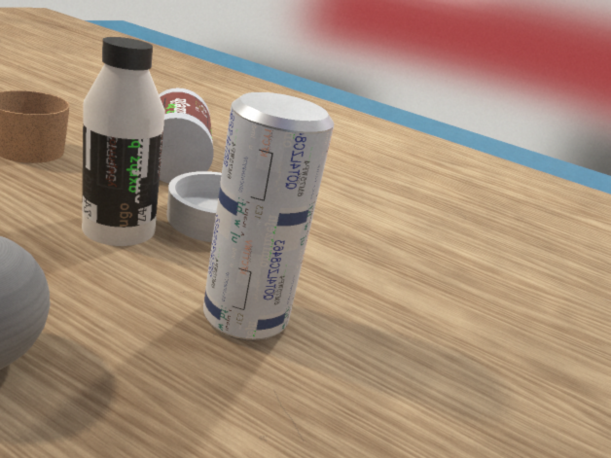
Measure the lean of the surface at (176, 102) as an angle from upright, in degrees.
81°
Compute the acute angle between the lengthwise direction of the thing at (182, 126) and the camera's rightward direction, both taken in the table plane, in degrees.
79°
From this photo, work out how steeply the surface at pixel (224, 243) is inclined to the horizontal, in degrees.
90°
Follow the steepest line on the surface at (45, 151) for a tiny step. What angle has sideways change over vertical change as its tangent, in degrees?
7°
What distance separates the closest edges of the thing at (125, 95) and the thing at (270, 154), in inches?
3.1 inches
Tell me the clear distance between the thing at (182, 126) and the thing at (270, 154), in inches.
6.3 inches
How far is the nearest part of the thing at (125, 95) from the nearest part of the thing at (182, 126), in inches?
2.4 inches
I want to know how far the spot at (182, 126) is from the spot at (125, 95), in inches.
4.9 inches
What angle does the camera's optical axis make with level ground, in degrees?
27°
